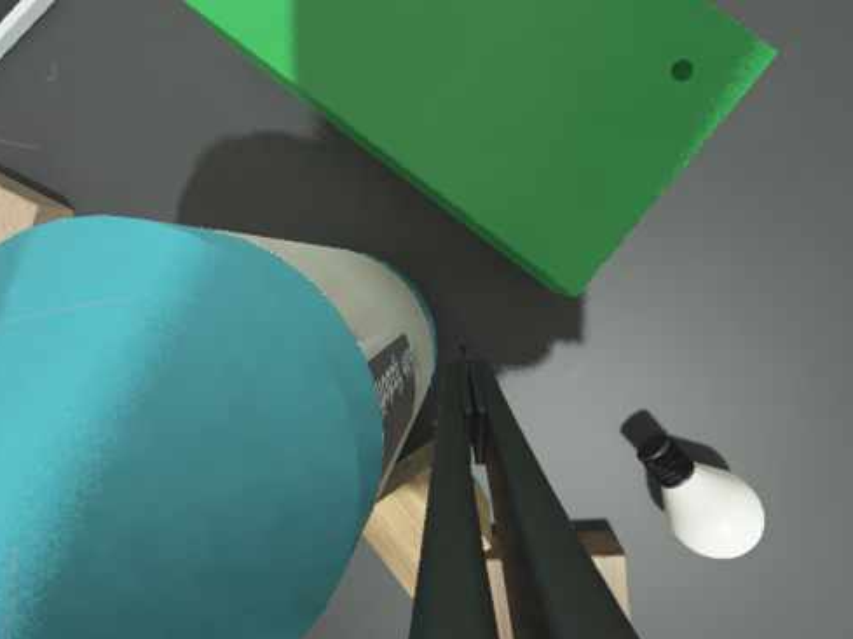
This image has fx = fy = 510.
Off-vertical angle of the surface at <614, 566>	89°
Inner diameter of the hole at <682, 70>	0.5 cm
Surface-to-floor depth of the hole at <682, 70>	0.4 cm
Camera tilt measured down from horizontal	82°
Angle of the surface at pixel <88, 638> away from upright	33°
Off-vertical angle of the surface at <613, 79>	90°
